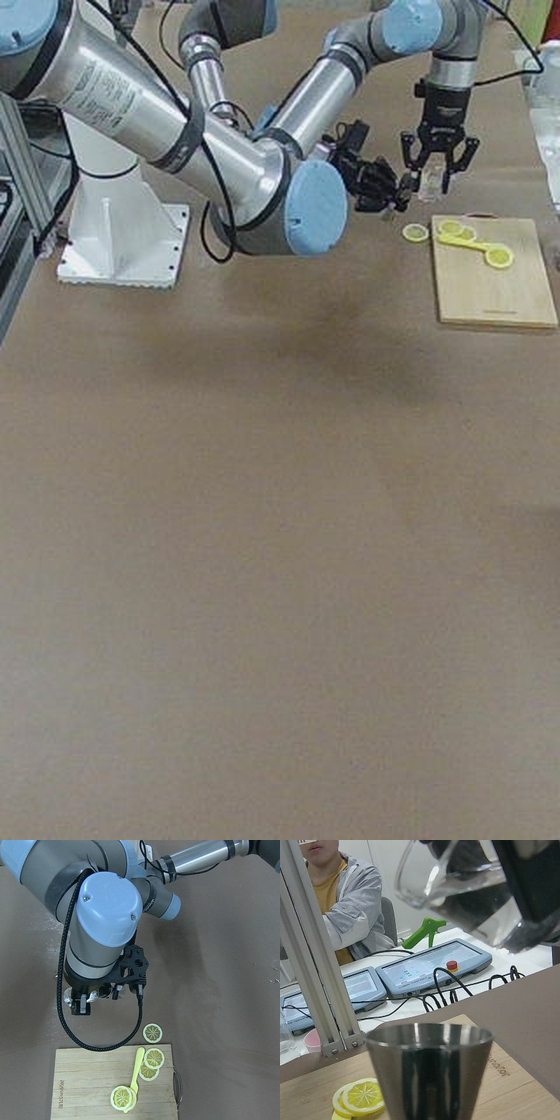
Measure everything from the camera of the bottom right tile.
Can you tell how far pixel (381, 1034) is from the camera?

17.7 centimetres

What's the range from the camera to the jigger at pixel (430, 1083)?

13.1 centimetres

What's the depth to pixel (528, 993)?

58.4 centimetres

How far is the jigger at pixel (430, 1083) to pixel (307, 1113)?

33.1 centimetres

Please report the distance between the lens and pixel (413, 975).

93.8 centimetres

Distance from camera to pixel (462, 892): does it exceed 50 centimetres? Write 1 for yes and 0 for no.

0

